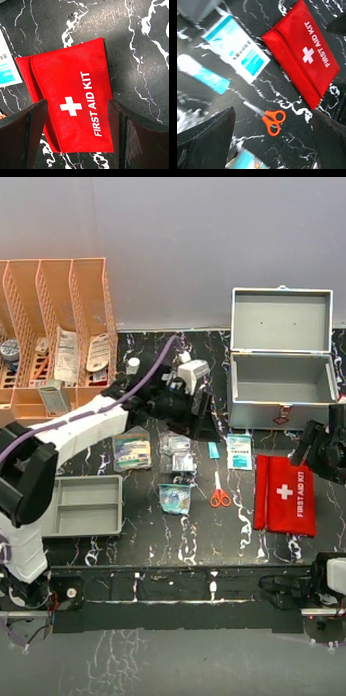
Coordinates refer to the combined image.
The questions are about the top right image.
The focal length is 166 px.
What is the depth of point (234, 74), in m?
0.26
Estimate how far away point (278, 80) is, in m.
0.31
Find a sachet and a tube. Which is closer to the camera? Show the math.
Sachet: at (236, 49), depth ≈ 25.8 cm
Tube: at (201, 74), depth ≈ 22.7 cm
Depths: 22.7 < 25.8
Closer to the camera: tube
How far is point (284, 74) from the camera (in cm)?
32.1
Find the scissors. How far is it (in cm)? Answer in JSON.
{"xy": [269, 118], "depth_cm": 29.8}
